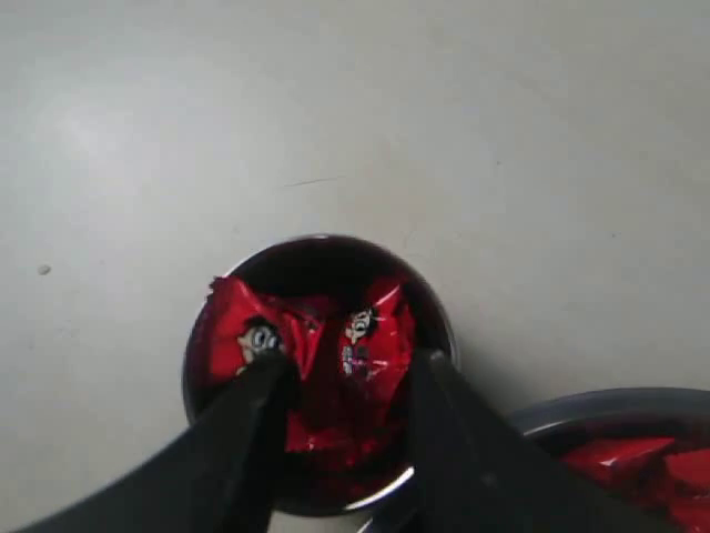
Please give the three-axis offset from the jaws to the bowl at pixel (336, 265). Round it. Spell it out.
zero centimetres to the left, one centimetre up, four centimetres forward

